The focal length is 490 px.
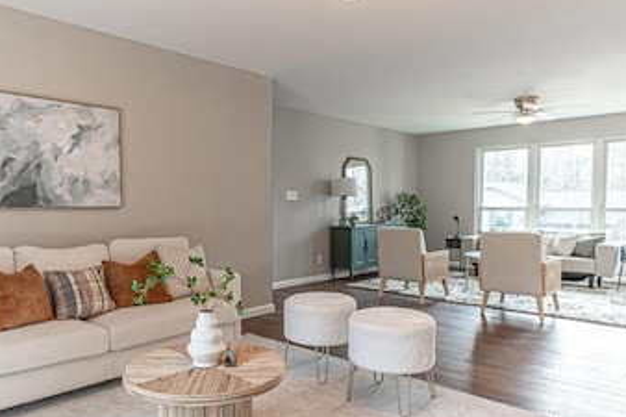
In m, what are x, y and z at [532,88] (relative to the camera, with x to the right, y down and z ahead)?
(2.47, -1.36, 5.86)

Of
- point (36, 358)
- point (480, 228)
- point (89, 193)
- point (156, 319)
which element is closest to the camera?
point (36, 358)

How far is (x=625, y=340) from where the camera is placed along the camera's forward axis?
4.43 metres

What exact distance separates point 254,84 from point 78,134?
2005 mm

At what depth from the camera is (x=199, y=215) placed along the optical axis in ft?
15.1

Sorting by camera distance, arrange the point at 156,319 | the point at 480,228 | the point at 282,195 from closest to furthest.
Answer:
the point at 156,319 → the point at 282,195 → the point at 480,228

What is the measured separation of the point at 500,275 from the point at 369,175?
133 inches

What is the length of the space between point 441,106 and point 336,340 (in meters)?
4.54

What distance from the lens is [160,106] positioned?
425 cm

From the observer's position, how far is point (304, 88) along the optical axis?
575 centimetres

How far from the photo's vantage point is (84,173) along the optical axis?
3706 millimetres

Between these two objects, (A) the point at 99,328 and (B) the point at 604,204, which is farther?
(B) the point at 604,204

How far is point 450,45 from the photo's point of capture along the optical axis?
4.33 metres

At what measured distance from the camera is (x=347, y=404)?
9.56 feet

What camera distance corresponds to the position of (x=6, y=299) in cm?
273

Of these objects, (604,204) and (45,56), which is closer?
(45,56)

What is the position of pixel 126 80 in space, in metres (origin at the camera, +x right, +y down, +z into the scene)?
(-1.55, -1.05, 4.00)

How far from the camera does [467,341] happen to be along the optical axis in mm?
4320

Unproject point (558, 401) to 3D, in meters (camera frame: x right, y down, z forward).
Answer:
(1.47, 1.17, 3.06)

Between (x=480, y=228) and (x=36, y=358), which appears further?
(x=480, y=228)

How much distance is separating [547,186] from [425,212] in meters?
2.08

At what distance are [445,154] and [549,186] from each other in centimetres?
183

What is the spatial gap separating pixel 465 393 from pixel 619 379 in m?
1.17
